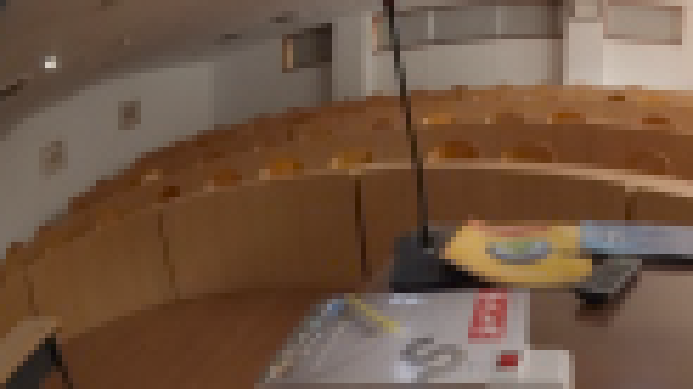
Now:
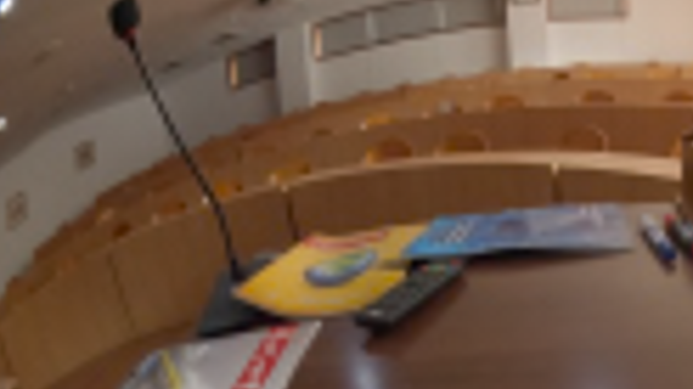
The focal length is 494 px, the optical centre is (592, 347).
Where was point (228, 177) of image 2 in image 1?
[285, 156]
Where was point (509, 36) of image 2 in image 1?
[566, 51]
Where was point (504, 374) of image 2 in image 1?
out of view
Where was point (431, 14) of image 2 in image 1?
[490, 20]
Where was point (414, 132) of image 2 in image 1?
[479, 136]
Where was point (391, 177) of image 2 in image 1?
[467, 177]
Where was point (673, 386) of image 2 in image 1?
out of view
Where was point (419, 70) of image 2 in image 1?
[475, 74]
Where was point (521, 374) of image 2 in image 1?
out of view
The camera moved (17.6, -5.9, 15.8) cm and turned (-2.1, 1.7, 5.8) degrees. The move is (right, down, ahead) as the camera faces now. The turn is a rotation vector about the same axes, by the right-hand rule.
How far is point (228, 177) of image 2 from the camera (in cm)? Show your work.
In image 1: (285, 156)
Lens distortion: too large to triangulate
Depth ≈ 340.4 cm
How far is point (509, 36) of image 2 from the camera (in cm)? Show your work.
In image 1: (566, 51)
Lens distortion: too large to triangulate
Depth ≈ 585.5 cm
